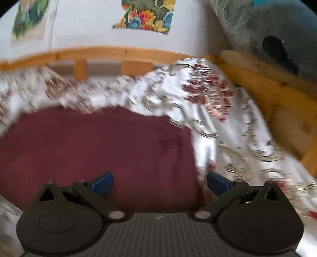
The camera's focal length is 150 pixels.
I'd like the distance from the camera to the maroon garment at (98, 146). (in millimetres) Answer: Roughly 248 mm
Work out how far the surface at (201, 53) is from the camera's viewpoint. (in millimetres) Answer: Roughly 555 mm
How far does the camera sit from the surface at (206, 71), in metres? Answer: Roughly 0.366 m
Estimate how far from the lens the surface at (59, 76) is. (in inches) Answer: Roughly 17.9 in
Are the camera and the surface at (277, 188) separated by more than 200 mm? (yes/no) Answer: No
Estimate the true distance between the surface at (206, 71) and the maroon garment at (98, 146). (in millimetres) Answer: Roughly 332 mm
